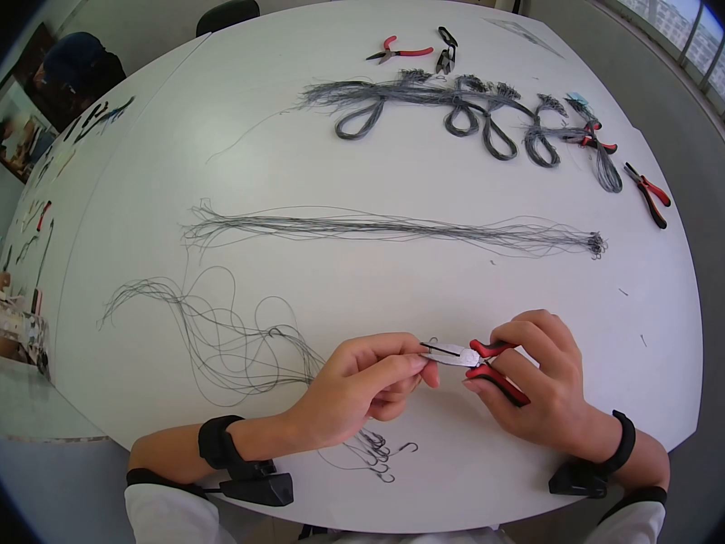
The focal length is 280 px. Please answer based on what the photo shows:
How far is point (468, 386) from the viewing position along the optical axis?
0.556 ft

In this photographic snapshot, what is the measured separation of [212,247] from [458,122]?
0.342 metres

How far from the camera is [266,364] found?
0.242 m

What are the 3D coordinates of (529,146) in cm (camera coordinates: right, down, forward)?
(21.7, -16.7, 29.2)

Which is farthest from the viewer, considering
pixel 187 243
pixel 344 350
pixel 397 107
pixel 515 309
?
pixel 397 107

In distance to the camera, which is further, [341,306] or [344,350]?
[341,306]

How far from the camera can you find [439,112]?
0.320 m

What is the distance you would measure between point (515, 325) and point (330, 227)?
0.194 meters

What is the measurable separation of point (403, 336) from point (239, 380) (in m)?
0.169

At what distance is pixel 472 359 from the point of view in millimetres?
171

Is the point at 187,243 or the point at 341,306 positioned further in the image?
the point at 187,243

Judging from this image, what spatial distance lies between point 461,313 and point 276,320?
0.172m

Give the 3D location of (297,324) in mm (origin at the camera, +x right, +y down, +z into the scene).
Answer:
(-60, 48, 250)

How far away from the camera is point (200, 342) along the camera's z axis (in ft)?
0.841

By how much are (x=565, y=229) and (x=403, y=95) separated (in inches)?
10.83

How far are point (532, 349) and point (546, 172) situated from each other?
245 mm

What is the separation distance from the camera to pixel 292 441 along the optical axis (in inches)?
6.50

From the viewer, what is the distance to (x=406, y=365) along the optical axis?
0.550 feet

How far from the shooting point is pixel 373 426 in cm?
21.7

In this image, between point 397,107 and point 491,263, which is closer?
point 491,263

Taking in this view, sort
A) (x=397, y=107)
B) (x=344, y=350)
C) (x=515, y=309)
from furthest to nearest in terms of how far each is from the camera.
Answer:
(x=397, y=107), (x=515, y=309), (x=344, y=350)

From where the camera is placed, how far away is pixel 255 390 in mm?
235

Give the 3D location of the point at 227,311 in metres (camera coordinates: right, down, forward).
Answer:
(-0.140, 0.040, 0.264)
